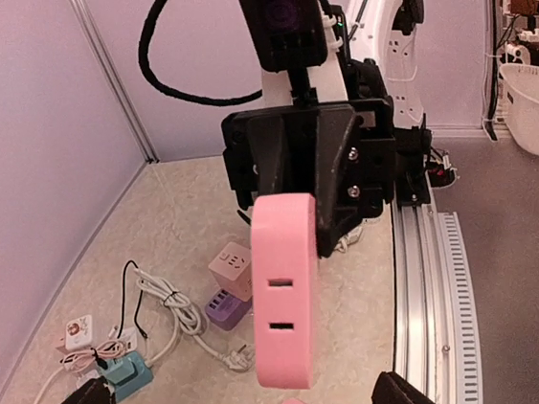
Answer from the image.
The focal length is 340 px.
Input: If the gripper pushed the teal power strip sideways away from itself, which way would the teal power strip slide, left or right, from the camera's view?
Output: left
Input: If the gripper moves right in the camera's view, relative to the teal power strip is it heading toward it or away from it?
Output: away from it
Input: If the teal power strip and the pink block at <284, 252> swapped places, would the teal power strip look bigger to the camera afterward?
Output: yes
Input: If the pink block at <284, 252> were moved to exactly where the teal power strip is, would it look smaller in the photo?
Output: yes
